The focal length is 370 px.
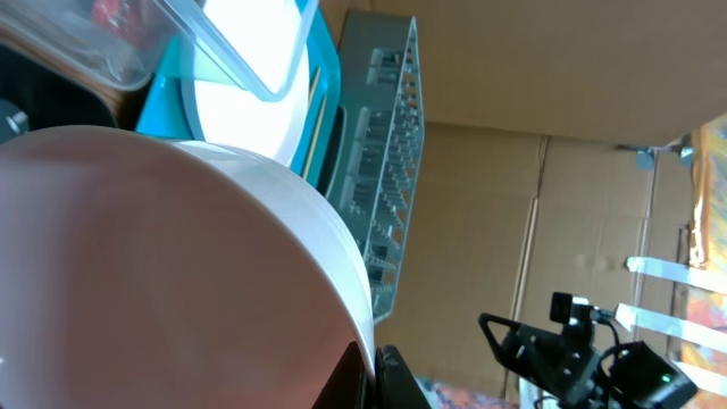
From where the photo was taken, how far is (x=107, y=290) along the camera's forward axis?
0.128 metres

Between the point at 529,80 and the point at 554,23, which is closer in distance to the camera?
the point at 554,23

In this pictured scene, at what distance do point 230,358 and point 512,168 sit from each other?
144.3 cm

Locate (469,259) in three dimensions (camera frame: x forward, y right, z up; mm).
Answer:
(1363, 387, -199)

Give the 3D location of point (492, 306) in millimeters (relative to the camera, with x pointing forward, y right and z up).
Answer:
(1319, 457, -360)

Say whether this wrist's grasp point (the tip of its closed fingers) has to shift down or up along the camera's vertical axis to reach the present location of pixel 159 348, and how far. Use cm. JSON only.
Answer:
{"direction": "down", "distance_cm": 1.8}

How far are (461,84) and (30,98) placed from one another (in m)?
0.862

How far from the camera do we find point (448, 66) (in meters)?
0.830

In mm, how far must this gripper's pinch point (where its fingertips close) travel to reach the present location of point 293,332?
51

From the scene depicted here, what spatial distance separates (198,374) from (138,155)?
0.081 meters

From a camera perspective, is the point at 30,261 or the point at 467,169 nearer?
the point at 30,261

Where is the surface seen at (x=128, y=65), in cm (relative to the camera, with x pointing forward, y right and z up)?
(21.0, -13.5, 8.1)

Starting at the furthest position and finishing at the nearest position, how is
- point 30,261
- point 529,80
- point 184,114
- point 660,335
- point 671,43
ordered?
point 660,335 > point 529,80 > point 671,43 > point 184,114 > point 30,261

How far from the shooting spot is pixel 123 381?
0.414 feet

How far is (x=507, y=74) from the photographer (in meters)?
0.818

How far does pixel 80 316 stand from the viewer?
0.123 metres

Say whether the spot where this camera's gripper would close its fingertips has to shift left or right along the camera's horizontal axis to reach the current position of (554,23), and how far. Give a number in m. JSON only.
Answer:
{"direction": "right", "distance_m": 0.339}

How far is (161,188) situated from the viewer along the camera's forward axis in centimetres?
12.0

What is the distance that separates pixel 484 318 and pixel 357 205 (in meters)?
0.257

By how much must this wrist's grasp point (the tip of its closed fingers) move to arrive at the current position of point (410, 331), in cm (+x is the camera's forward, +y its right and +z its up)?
(123.1, 16.6, -41.8)

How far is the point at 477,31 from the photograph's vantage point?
0.703 meters

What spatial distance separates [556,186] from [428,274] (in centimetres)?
58.9

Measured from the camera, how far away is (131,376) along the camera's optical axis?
0.418 ft

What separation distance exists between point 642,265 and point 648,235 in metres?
0.111

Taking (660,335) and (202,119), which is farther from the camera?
(660,335)

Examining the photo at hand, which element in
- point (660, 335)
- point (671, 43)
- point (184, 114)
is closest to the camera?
point (184, 114)

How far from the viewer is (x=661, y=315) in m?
1.272
